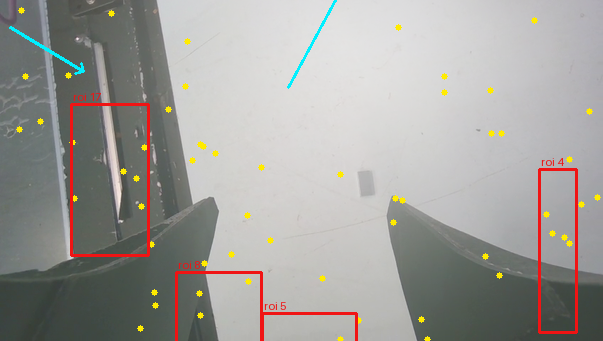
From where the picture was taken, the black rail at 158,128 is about 36.9 cm away.
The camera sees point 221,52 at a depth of 36.9 cm.
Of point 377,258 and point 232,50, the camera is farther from point 232,50.
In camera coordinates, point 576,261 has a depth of 28.7 cm.
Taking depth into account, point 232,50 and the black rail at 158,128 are 13.0 cm apart.
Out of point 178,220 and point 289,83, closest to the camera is point 178,220.
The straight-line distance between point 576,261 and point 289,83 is 33.7 cm.
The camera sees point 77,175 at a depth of 36.8 cm.
